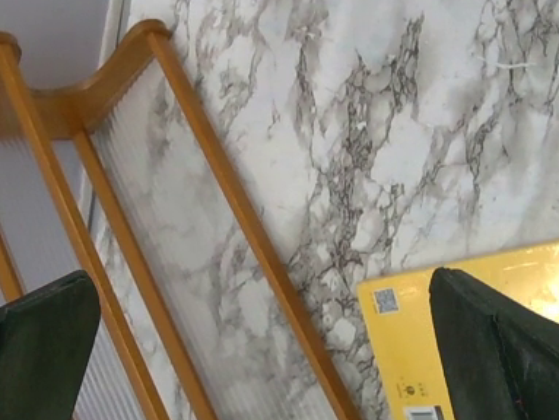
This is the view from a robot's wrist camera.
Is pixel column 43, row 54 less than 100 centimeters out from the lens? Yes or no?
Yes

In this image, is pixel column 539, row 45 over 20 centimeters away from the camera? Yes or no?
Yes

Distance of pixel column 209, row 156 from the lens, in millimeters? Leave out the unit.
518

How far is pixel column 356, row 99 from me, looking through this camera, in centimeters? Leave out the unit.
44.6

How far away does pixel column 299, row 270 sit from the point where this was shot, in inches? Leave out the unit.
19.8

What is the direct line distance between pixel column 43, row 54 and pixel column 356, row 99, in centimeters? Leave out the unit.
35.0

